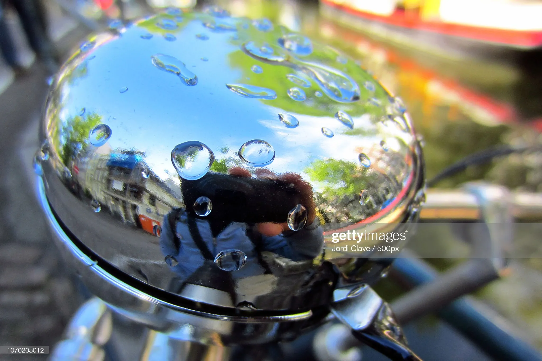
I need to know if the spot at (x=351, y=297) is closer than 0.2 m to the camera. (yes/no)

yes

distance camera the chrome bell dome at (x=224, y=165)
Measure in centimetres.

6.8 cm

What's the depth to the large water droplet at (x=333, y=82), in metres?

0.081 m

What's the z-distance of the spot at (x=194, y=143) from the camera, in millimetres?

68 mm

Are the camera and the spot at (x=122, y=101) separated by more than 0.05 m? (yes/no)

yes

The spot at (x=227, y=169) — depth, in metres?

0.067 m

